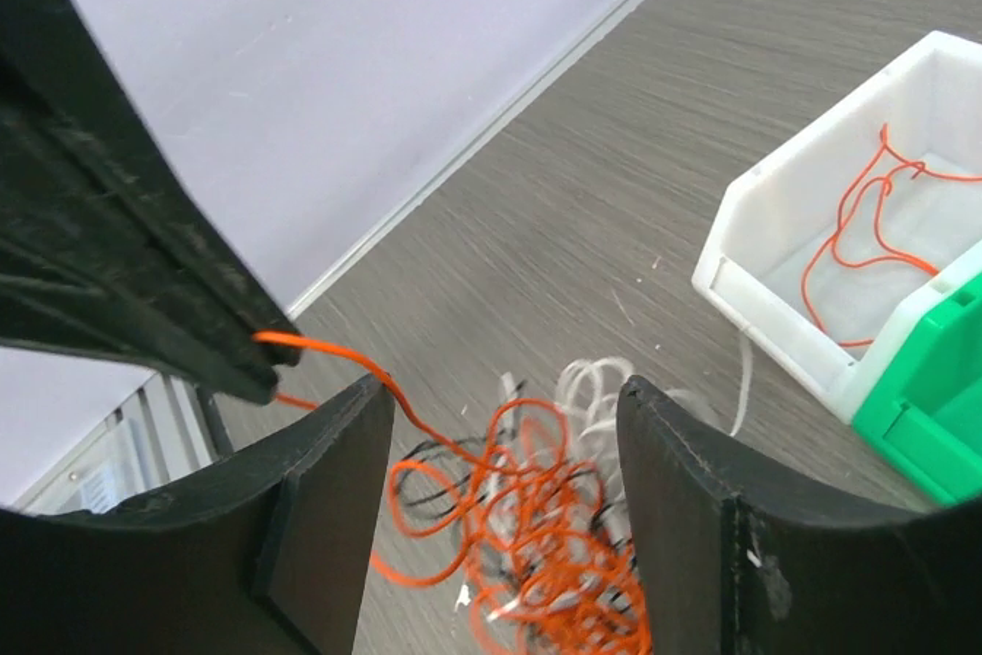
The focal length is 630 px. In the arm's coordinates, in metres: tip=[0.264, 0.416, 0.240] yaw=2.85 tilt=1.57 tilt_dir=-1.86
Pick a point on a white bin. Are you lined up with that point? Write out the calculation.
White bin: pixel (973, 104)
Where the gripper would land if lowered vertically: (698, 617)
Gap right in the picture ≈ 0.203 m
Gap up in the picture ≈ 0.217 m
Picture right, in the arm's axes = (cos(yaw), sin(yaw)) = (cos(2.85), sin(2.85)) = (-0.958, 0.287)
Picture up, in the arm's axes = (-sin(yaw), cos(yaw)) = (-0.287, -0.958)
Move = gap right × picture right + gap up × picture up = 0.203 × (-0.958, 0.287) + 0.217 × (-0.287, -0.958) = (-0.257, -0.150) m
New position = tip + move = (0.264, 0.416) + (-0.257, -0.150) = (0.007, 0.266) m
Length of the move = √((-0.257)² + (-0.150)²) = 0.298 m
Lined up (within 0.02 m)? 0.298 ≥ 0.02, so no
